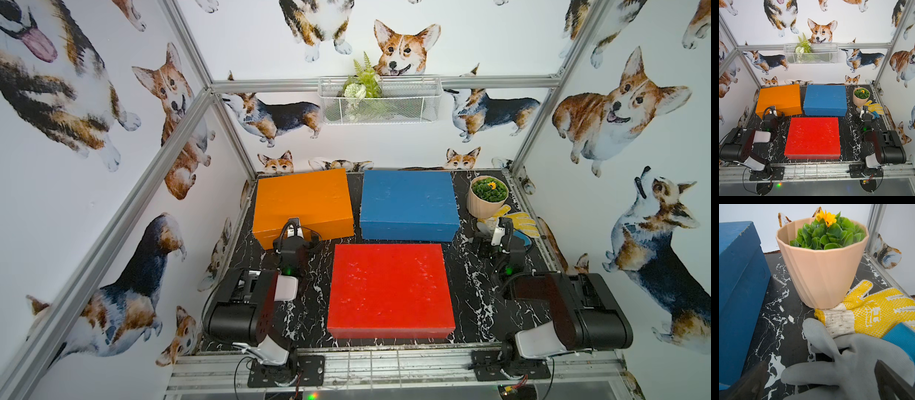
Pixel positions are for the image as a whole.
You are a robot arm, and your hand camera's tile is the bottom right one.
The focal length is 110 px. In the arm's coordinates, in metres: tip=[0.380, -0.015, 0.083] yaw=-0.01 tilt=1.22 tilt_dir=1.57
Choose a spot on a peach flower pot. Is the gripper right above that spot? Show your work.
Peach flower pot: at (821, 263)
Spot straight below the gripper: (822, 377)
Gap right in the image: about 0.001 m
Gap up in the image: about 0.095 m
Image right, in the arm's axes = (cos(yaw), sin(yaw)) = (cos(-0.01), sin(-0.01)) = (1.000, -0.010)
Image up, in the arm's axes = (-sin(yaw), cos(yaw)) = (0.010, 1.000)
Move = gap right * image right + gap up * image up = 0.001 * (1.000, -0.010) + 0.095 * (0.010, 1.000) = (0.002, 0.095) m
Goal = tip + move = (0.380, -0.015) + (0.002, 0.095) = (0.382, 0.080) m
Length of the move = sqrt(0.002^2 + 0.095^2) = 0.095 m
Lined up (within 0.02 m)? 0.095 >= 0.02, so no
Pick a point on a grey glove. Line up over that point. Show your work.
Grey glove: at (855, 365)
Spot straight below the gripper: (822, 377)
Gap right in the image: about 0.040 m
Gap up in the image: about 0.012 m
Image right, in the arm's axes = (cos(yaw), sin(yaw)) = (cos(-0.01), sin(-0.01)) = (1.000, -0.010)
Image up, in the arm's axes = (-sin(yaw), cos(yaw)) = (0.010, 1.000)
Move = gap right * image right + gap up * image up = 0.040 * (1.000, -0.010) + 0.012 * (0.010, 1.000) = (0.040, 0.012) m
Goal = tip + move = (0.380, -0.015) + (0.040, 0.012) = (0.420, -0.003) m
Length of the move = sqrt(0.040^2 + 0.012^2) = 0.042 m
Lined up before the move (within 0.02 m)? 0.042 >= 0.02, so no
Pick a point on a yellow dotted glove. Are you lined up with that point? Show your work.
Yellow dotted glove: at (881, 314)
Spot straight below the gripper: (822, 377)
Gap right in the image: about 0.105 m
Gap up in the image: about 0.094 m
Image right, in the arm's axes = (cos(yaw), sin(yaw)) = (cos(-0.01), sin(-0.01)) = (1.000, -0.010)
Image up, in the arm's axes = (-sin(yaw), cos(yaw)) = (0.010, 1.000)
Move = gap right * image right + gap up * image up = 0.105 * (1.000, -0.010) + 0.094 * (0.010, 1.000) = (0.106, 0.093) m
Goal = tip + move = (0.380, -0.015) + (0.106, 0.093) = (0.486, 0.078) m
Length of the move = sqrt(0.106^2 + 0.093^2) = 0.141 m
Lined up (within 0.02 m)? 0.141 >= 0.02, so no
